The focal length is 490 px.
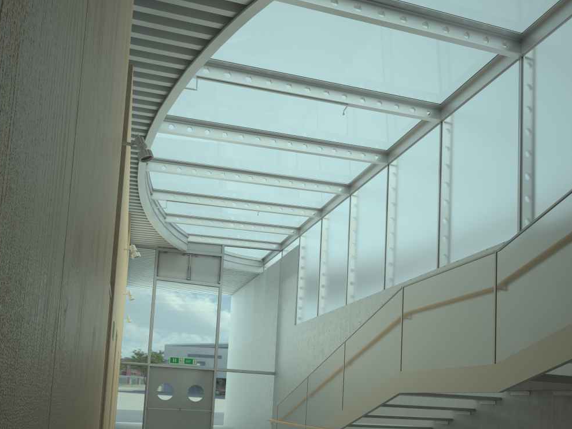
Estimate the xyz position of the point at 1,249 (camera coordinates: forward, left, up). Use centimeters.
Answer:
(52, 29, -4)

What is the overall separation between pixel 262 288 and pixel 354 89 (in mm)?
8724

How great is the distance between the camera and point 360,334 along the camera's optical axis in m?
6.55

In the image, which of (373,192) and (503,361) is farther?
(373,192)

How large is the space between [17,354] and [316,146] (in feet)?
31.1

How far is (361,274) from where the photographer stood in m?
10.5

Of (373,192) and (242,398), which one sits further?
(242,398)

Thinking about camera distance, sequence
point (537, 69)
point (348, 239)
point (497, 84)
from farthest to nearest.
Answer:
point (348, 239) > point (497, 84) > point (537, 69)

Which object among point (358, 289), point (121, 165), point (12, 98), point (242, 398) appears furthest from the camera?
point (242, 398)

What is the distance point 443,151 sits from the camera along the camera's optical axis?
336 inches

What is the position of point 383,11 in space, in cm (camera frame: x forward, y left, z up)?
(670, -115, 229)

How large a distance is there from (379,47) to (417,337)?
4.08m

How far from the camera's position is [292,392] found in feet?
28.4

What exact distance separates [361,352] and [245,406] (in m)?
9.14

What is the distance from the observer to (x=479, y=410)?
20.1ft

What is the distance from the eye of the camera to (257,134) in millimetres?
9579

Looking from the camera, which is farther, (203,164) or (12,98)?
(203,164)

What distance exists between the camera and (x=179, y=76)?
711cm

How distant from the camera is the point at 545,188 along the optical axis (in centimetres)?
620

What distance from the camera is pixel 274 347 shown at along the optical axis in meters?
15.3

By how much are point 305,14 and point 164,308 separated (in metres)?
10.0

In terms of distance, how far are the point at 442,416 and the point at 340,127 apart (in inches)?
208

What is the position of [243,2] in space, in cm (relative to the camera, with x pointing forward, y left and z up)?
(592, 44, 210)
